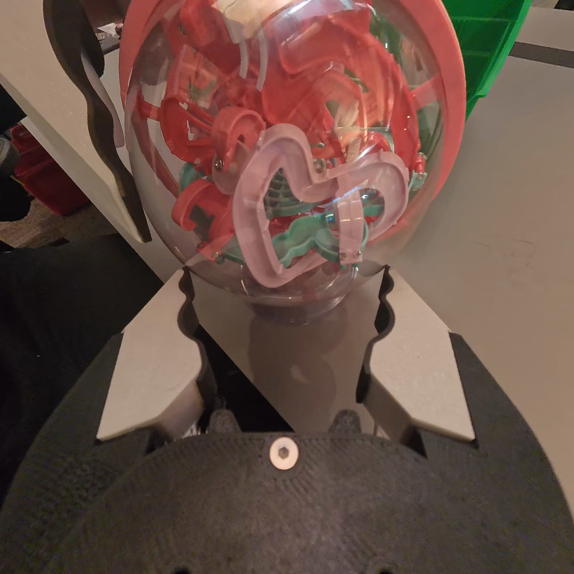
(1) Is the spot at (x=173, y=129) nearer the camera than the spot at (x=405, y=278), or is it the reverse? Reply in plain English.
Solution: From the camera's viewpoint, the closer of the spot at (x=173, y=129) and the spot at (x=405, y=278) is the spot at (x=173, y=129).
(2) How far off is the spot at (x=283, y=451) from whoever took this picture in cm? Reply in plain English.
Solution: The spot at (x=283, y=451) appears at a camera distance of 5.2 cm.
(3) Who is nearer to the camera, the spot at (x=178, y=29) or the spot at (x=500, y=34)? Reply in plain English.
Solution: The nearer to the camera, of the spot at (x=178, y=29) and the spot at (x=500, y=34), is the spot at (x=178, y=29).
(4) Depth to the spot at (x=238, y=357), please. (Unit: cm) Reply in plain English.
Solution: The camera is separated from the spot at (x=238, y=357) by 19.6 cm.
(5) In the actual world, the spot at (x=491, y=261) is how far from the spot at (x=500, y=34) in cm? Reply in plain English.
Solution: From the spot at (x=491, y=261) to the spot at (x=500, y=34) it is 25.2 cm.
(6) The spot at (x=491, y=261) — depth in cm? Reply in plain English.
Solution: The camera is separated from the spot at (x=491, y=261) by 21.0 cm.
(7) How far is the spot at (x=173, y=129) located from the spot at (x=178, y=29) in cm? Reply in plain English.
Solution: Measured in 3D, the distance from the spot at (x=173, y=129) to the spot at (x=178, y=29) is 2.7 cm.
